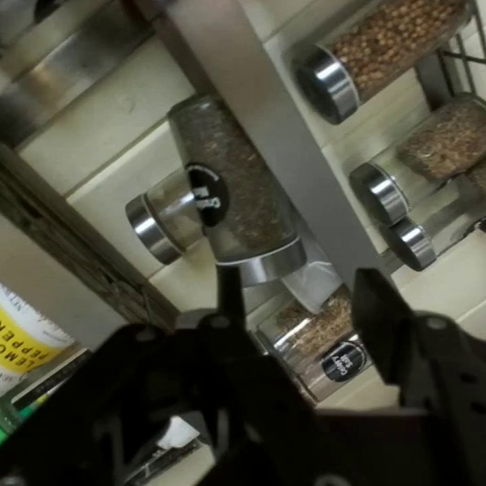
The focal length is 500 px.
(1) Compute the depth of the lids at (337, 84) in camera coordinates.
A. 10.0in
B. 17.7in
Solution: A
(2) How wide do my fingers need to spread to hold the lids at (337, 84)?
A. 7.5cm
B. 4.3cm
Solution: B
